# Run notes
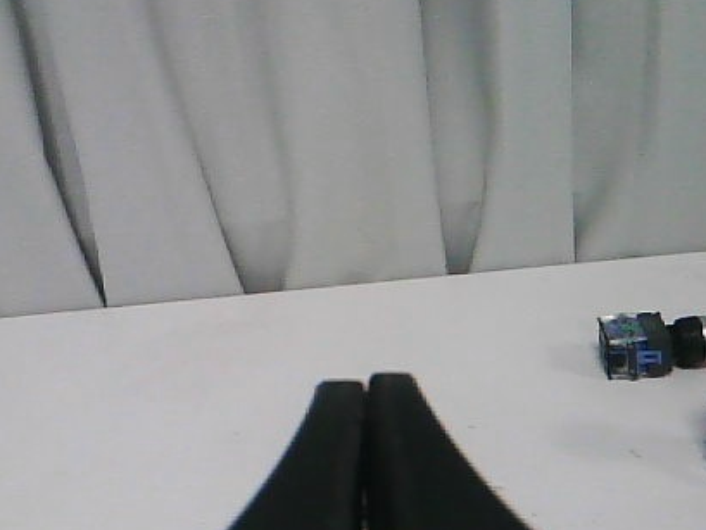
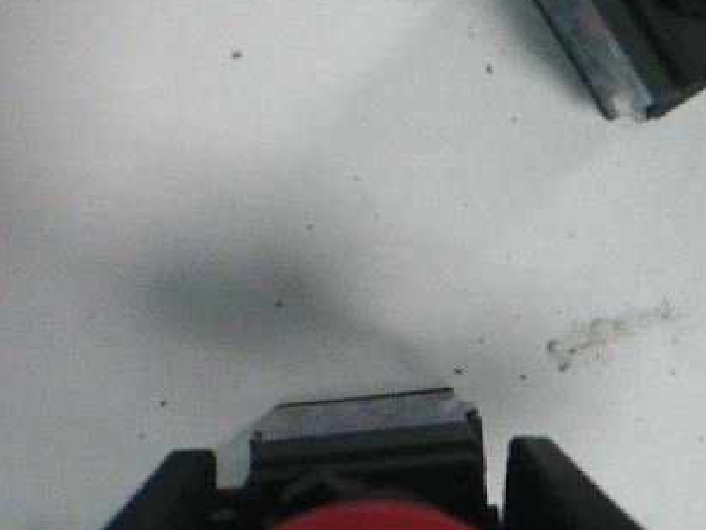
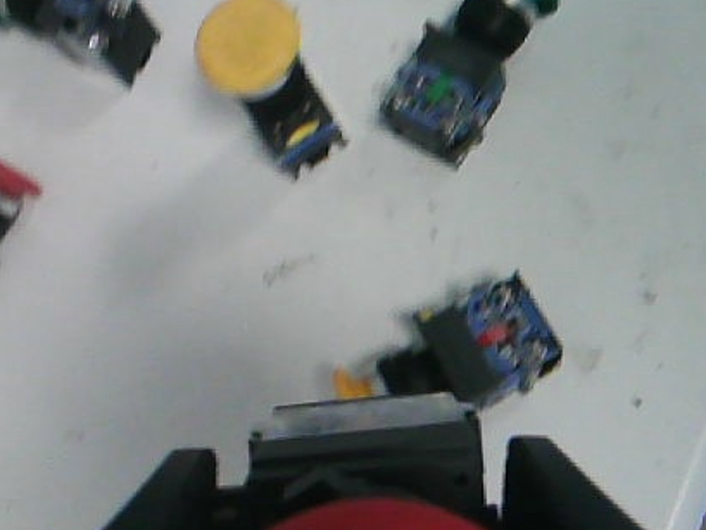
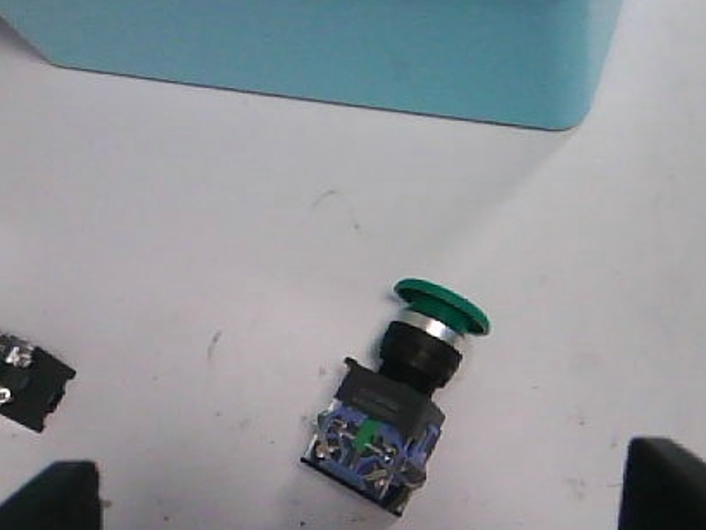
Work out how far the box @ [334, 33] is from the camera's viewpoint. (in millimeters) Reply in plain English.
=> The box @ [334, 33] sits about 328 mm away.
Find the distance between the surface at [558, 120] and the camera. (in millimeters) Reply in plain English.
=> I'd estimate 336 mm.
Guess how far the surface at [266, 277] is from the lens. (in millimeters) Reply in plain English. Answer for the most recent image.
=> Roughly 356 mm.
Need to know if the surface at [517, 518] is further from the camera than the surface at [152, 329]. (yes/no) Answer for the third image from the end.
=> No.
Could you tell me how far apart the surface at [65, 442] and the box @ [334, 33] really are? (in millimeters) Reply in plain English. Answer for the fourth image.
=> Roughly 190 mm.
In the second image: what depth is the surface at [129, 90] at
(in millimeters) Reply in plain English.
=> I'd estimate 151 mm.
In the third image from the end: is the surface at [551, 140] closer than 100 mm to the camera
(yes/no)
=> No.
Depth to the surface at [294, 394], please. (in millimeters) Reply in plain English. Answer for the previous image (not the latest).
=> 310 mm, roughly.
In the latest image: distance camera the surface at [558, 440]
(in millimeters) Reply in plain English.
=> It's 292 mm away.
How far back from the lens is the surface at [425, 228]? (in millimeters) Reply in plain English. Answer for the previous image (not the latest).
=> Around 317 mm.
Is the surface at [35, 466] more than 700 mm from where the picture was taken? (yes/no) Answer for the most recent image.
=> No.
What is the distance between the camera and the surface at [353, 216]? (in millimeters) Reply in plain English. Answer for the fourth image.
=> I'd estimate 359 mm.
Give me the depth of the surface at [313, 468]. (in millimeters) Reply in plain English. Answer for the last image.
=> Roughly 304 mm.
